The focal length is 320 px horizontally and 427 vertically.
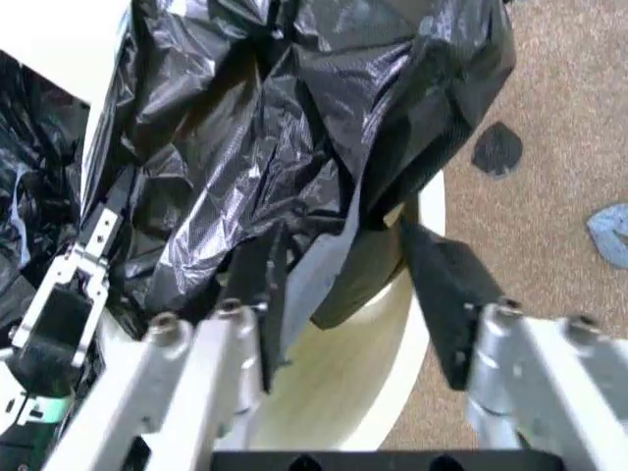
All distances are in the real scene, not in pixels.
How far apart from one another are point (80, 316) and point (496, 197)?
513 millimetres

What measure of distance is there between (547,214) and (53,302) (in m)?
0.55

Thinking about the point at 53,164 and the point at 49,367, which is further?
the point at 53,164

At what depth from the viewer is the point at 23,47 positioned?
0.57m

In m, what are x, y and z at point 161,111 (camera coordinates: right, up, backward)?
(-0.096, 0.060, -0.202)

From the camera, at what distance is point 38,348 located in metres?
0.19

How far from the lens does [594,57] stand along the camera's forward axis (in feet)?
1.43

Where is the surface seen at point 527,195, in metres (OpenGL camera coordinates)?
(0.311, 0.044, -0.450)

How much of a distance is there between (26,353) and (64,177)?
593mm

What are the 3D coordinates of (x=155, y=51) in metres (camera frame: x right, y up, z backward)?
(-0.098, 0.088, -0.199)

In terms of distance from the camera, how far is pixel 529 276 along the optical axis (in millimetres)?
430

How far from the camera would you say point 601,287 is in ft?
1.27

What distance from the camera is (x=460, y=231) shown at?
48.8 centimetres

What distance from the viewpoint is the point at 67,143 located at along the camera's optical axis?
66.0 centimetres

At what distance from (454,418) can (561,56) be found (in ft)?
1.39

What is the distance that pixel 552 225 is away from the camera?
0.43 metres

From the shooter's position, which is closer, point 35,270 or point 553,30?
point 553,30

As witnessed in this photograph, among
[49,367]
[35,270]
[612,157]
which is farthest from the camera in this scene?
[35,270]

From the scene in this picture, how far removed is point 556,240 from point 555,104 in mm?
152

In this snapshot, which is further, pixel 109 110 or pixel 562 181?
pixel 562 181

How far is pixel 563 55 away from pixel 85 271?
61.7 cm

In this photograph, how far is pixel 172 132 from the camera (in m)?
0.21

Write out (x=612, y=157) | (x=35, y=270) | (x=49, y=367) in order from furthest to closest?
(x=35, y=270) → (x=612, y=157) → (x=49, y=367)
